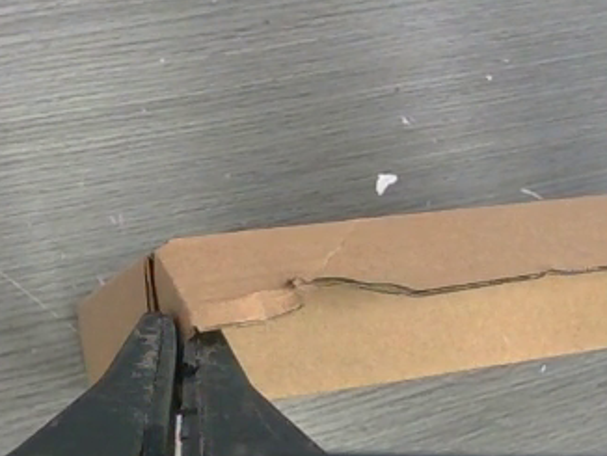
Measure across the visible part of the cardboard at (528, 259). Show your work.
Actual size ≈ 3.3 cm
Opposite edges: (522, 204), (539, 357)
Size in pixels = √((539 − 522)² + (357 − 204)²) = 154 px
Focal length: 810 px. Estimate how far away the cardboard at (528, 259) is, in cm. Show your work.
Distance from the camera = focal length × actual size / size in pixels = 810 × 3.3 / 154 = 17.4 cm
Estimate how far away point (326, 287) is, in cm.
15.1
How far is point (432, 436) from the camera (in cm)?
30.0
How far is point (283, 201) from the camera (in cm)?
30.1
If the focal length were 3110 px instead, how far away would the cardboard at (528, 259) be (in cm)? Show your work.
Distance from the camera = focal length × actual size / size in pixels = 3110 × 3.3 / 154 = 66.6 cm
